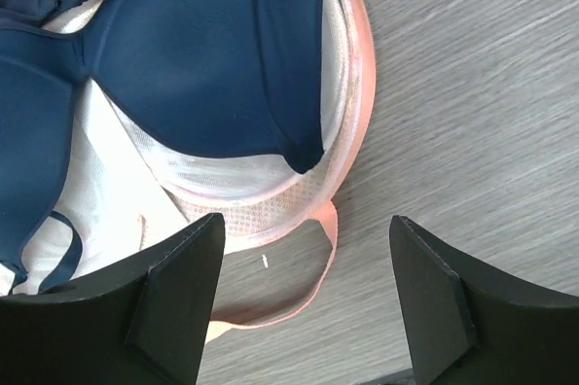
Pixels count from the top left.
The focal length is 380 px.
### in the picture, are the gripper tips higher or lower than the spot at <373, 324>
higher

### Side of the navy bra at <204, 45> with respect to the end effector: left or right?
left

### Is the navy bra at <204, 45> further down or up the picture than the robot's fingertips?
up

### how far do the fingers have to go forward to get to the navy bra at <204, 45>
0.086 meters

